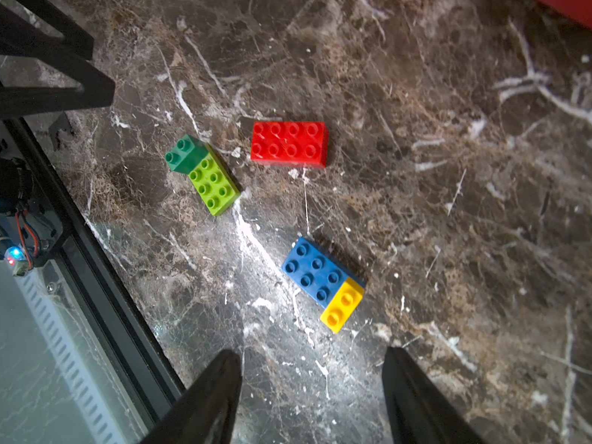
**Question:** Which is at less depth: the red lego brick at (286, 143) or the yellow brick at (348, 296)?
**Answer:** The yellow brick

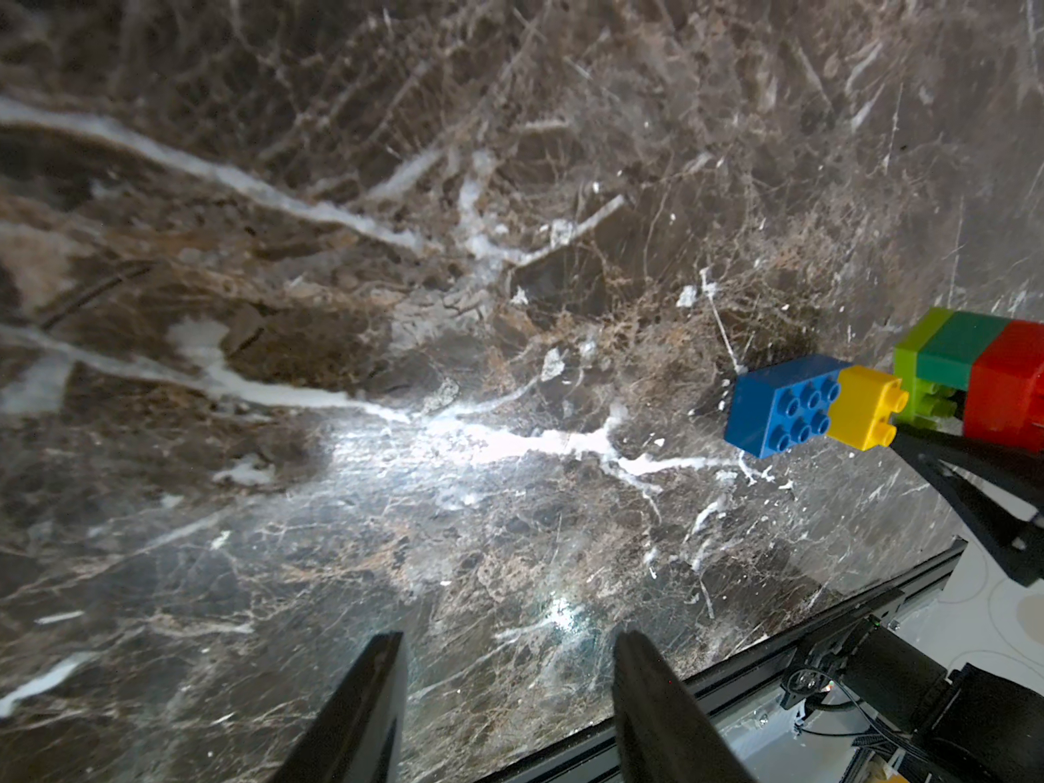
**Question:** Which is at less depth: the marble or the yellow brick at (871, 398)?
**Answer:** The marble

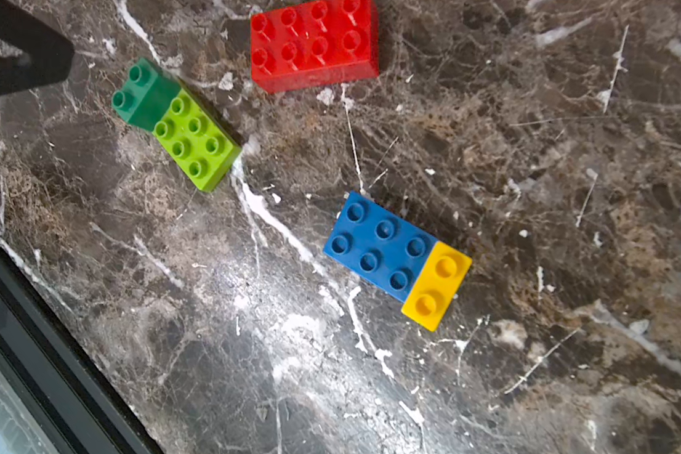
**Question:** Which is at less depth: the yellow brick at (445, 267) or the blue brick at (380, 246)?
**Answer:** The yellow brick

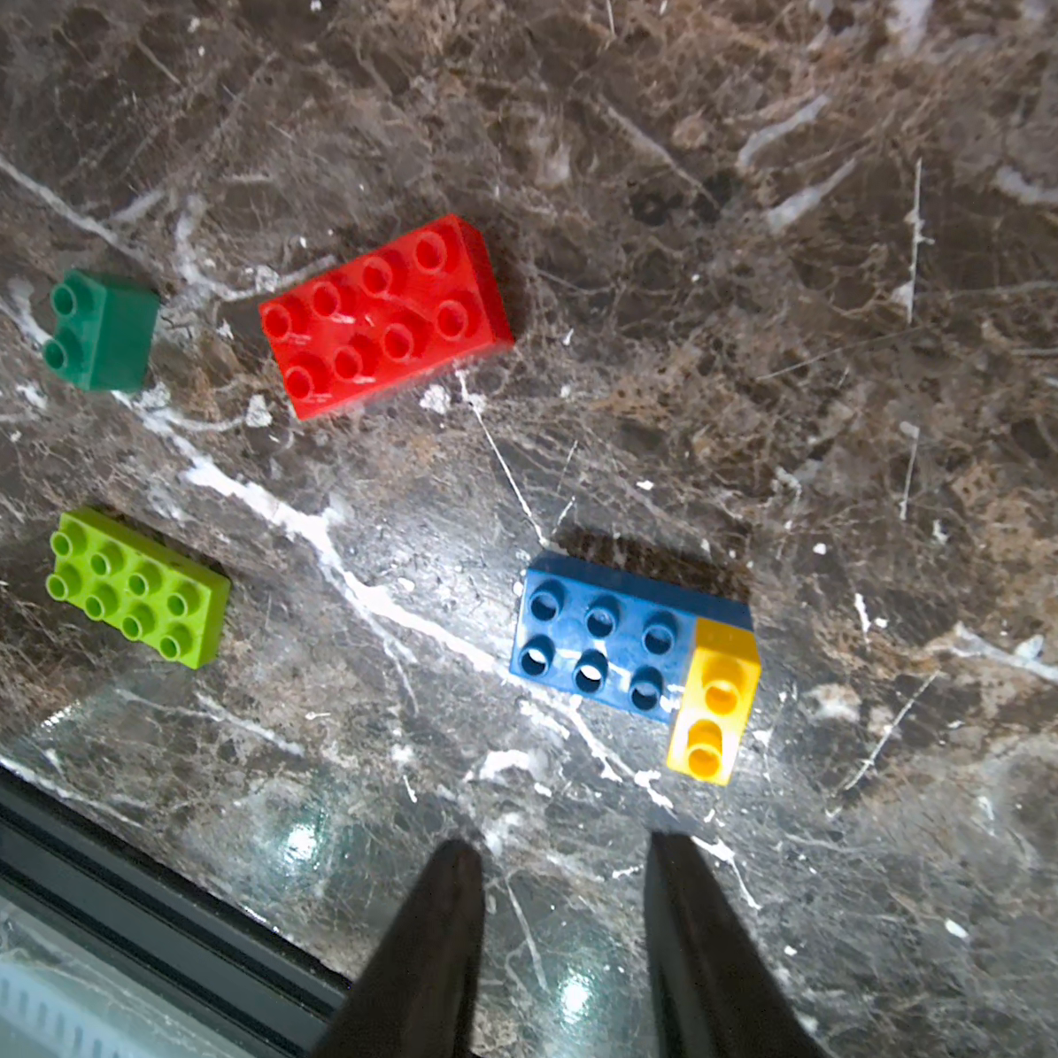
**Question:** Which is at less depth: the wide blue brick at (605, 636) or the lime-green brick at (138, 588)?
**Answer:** The wide blue brick

